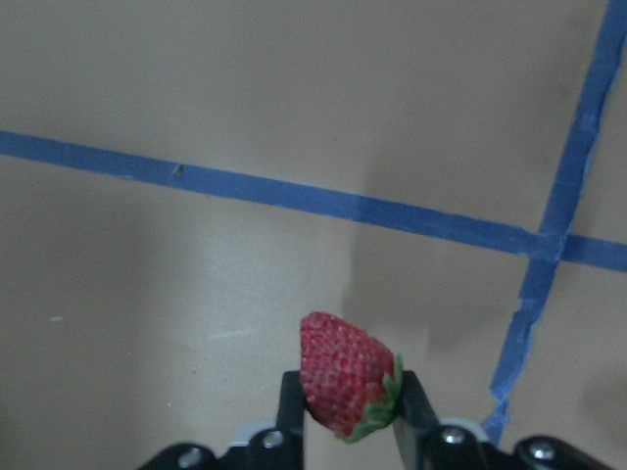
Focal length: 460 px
Determine how far the end effector tips are from the strawberry seen at <351, 376>. Use centimetres.

~3.8 cm

